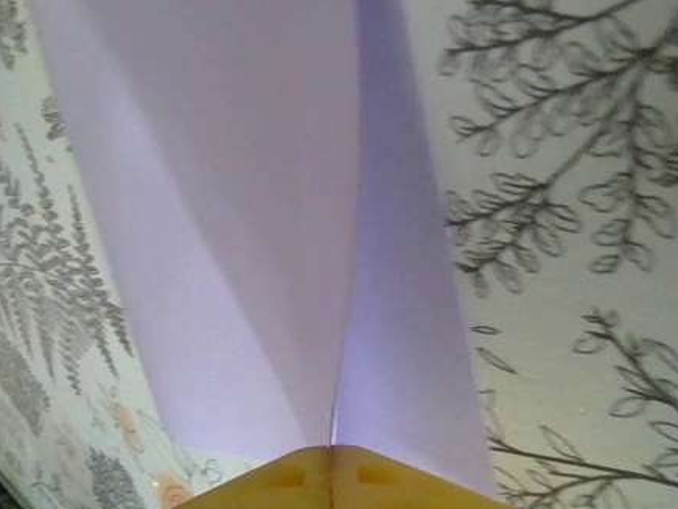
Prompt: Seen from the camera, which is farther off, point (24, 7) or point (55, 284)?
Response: Point (55, 284), I'd say.

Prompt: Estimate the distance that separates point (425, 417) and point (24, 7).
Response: 5.0 in or so.

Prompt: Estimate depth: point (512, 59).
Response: The camera is 2.6 in from point (512, 59).

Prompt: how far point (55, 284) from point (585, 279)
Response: 6.7 in

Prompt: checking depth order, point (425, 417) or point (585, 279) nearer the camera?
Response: Point (585, 279) is the nearer one.

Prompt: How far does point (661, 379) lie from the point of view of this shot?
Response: It's about 2.6 in away.

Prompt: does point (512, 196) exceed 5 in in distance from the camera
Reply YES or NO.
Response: NO

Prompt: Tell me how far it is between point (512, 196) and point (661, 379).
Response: Around 1.0 in, point to point.

